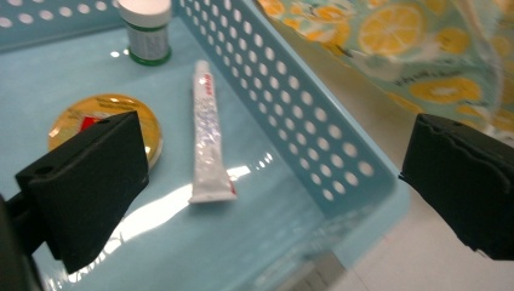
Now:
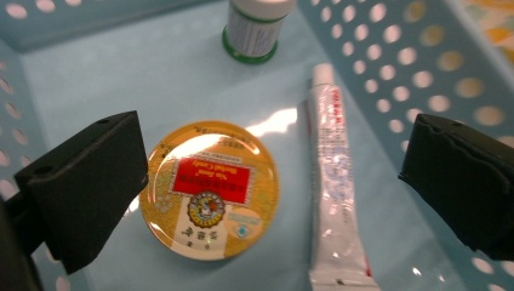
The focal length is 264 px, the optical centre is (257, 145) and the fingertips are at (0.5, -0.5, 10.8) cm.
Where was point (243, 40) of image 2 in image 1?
[138, 47]
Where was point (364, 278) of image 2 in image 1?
[228, 194]
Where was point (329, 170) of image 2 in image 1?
[201, 124]
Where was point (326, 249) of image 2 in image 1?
[200, 177]
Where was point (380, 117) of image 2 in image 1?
[244, 92]
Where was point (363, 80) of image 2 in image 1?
[230, 69]
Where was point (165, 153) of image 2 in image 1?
[72, 115]
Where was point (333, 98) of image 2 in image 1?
[205, 79]
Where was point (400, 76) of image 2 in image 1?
[244, 59]
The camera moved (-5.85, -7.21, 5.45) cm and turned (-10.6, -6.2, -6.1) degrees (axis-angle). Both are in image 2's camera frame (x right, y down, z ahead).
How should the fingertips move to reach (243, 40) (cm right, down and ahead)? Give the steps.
In image 1: (138, 47)
Lens distortion: small
Corrected for the turn = (138, 47) rotated by (10.6, 6.2, 6.1) degrees = (176, -19)
Shift in x = 176 − 243 = -67 px
Pixels from centre = 176 − 257 = -81 px
Depth = (focal length × move right − pixels from centre × move ahead) ÷ shift = (264 × (-5.85) − (-81) × 5.45) ÷ (-67) = (-1544.4 − (-441.45)) ÷ (-67) = -1102.95 ÷ (-67) = 16.5 cm
Right of the camera = (x − centre x) × depth ÷ focal length = (243 − 257) × 16.5 ÷ 264 = -0.9 cm
Down from the camera = (y − centre y) × depth ÷ focal length = (40 − 145) × 16.5 ÷ 264 = -6.6 cm
Offset = (right, down, depth) − fingertips = (-0.9, -6.6, 16.5) − (0.5, -0.5, 10.8) = (-1.4, -6.1, 5.7) cm
Between the fingers? no
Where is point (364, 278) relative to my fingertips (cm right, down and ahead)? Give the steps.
In image 1: (228, 194)
Lens distortion: small
Corrected for the turn = (228, 194) rotated by (10.6, 6.2, 6.1) degrees = (255, 143)
Shift in y = 143 − 278 = -135 px
Pixels from centre = 143 − 145 = -2 px
Depth = (focal length × move down − pixels from centre × move ahead) ÷ shift = (264 × (-7.21) − (-2) × 5.45) ÷ (-135) = (-1903.44 − (-10.9)) ÷ (-135) = -1892.54 ÷ (-135) = 14.0 cm
Right of the camera = (x − centre x) × depth ÷ focal length = (364 − 257) × 14.0 ÷ 264 = 5.7 cm
Down from the camera = (y − centre y) × depth ÷ focal length = (278 − 145) × 14.0 ÷ 264 = 7.1 cm
Offset = (right, down, depth) − fingertips = (5.7, 7.1, 14.0) − (0.5, -0.5, 10.8) = (5.2, 7.6, 3.2) cm
Between the fingers? no
